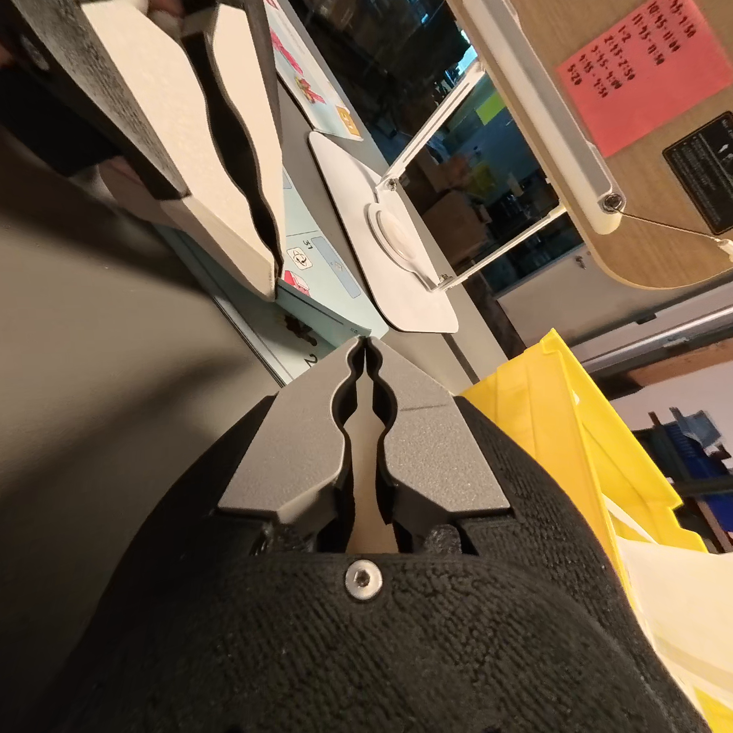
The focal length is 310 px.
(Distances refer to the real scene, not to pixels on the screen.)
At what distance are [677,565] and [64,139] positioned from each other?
32.0cm

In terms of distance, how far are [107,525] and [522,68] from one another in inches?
13.51

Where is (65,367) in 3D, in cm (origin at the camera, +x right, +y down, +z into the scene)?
(-9.9, 0.0, 10.1)

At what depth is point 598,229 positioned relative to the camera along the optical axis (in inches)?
8.90

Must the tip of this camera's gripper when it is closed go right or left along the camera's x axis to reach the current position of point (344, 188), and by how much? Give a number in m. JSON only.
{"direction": "left", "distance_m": 0.021}

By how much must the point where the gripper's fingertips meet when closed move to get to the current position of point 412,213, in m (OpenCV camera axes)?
(0.066, -0.206, 0.288)

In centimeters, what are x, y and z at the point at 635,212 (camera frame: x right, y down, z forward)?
(19.4, -11.1, 22.1)

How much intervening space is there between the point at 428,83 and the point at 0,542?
4.121m

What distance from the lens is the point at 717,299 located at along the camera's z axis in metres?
2.842

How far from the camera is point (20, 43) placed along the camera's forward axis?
6.7 centimetres

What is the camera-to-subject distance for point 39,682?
7.3cm

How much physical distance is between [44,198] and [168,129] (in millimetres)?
70

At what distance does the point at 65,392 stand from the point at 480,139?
4.872 m

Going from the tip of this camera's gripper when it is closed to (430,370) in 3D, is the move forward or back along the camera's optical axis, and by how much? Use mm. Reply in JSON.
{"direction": "forward", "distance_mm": 130}

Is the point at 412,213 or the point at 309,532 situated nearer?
the point at 309,532

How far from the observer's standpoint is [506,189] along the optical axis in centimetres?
374.8

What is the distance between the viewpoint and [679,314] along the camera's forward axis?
299.5cm

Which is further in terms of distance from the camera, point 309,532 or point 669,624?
point 669,624

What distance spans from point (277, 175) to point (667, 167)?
266mm

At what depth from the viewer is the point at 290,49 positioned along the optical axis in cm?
34.9

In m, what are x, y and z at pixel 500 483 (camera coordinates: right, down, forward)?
(0.030, 0.027, 0.070)

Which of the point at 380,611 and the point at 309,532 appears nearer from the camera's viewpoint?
the point at 380,611

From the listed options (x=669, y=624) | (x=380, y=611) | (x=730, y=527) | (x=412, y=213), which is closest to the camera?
(x=380, y=611)

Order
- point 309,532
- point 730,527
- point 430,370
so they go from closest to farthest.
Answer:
point 309,532 → point 430,370 → point 730,527

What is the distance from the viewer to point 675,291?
300.9 centimetres

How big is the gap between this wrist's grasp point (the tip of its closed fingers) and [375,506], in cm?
9.3

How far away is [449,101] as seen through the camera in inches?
11.20
